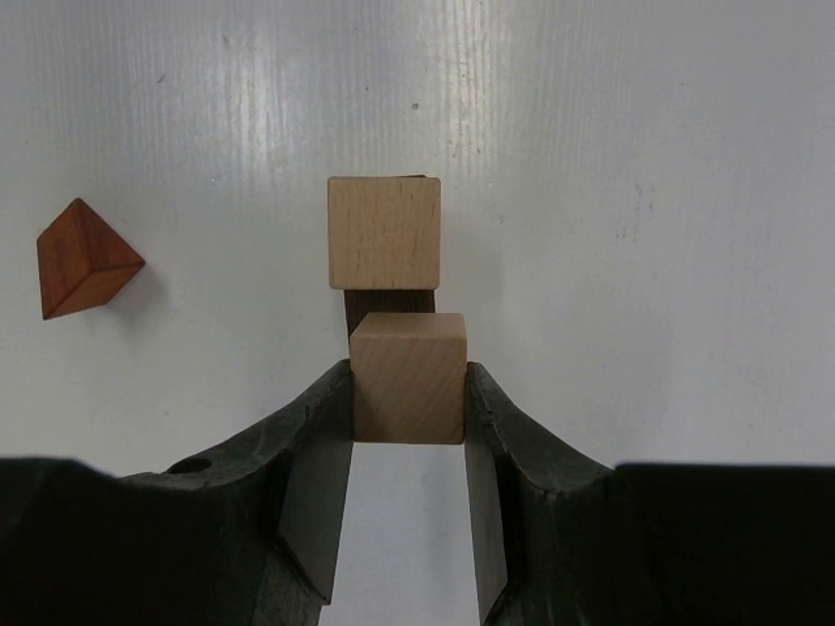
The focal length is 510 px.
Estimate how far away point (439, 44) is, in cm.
22.4
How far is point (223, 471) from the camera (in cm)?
7.1
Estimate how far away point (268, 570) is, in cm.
7.1
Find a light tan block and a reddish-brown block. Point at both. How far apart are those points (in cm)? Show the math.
Light tan block: pixel (407, 355), depth ≈ 13.4 cm
Reddish-brown block: pixel (85, 261), depth ≈ 20.1 cm
Gap in the image plane ≈ 13.4 cm
Depth gap = 20.1 − 13.4 = 6.7 cm
Distance = √(gap in the image plane² + depth gap²) = √(13.4² + 6.7²) = 15.0 cm
